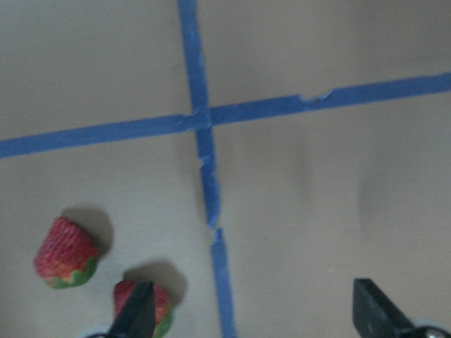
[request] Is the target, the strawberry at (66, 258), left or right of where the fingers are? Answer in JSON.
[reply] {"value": "left"}
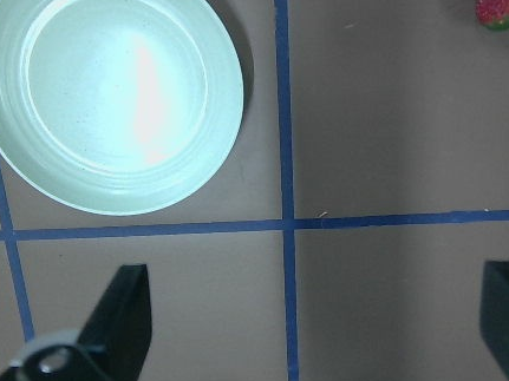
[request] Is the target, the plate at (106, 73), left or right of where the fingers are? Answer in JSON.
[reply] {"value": "left"}
